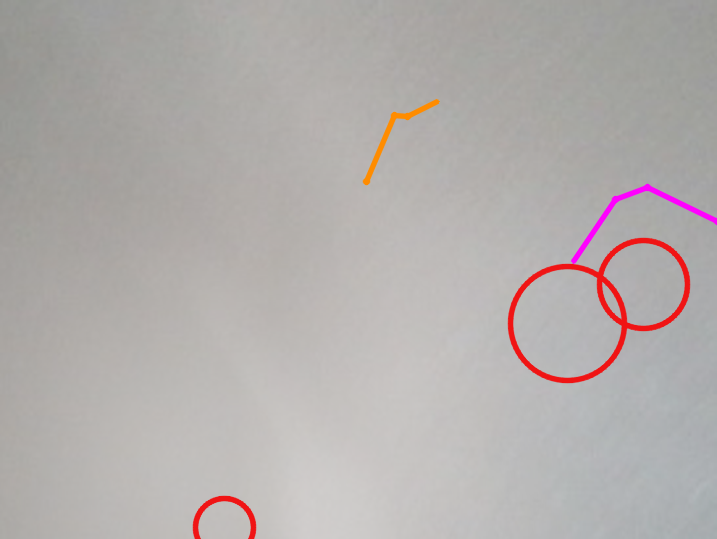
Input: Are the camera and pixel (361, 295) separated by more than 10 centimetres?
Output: yes
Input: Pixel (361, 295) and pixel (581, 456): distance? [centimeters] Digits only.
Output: 5.6
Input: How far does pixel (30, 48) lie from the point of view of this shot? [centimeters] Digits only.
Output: 19.6
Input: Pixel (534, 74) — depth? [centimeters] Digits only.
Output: 19.8
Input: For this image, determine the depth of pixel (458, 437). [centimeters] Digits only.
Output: 20.9
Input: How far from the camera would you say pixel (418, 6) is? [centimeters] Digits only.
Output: 19.6
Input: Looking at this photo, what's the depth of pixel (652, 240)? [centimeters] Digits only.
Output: 20.3
